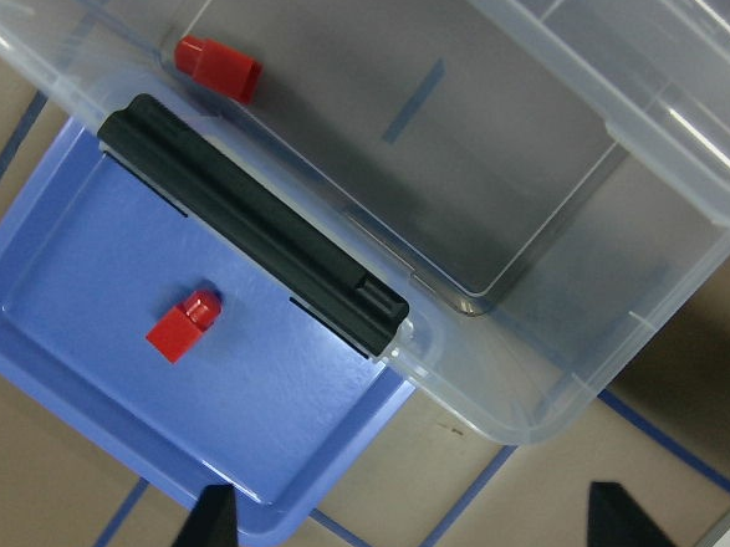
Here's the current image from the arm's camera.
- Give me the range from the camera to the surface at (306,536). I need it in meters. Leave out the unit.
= 0.513
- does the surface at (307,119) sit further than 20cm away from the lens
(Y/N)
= Y
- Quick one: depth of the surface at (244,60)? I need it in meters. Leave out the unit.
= 0.411
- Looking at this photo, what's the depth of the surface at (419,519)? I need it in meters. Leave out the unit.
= 0.505
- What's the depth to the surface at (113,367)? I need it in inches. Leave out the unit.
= 19.4
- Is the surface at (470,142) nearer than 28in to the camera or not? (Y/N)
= Y
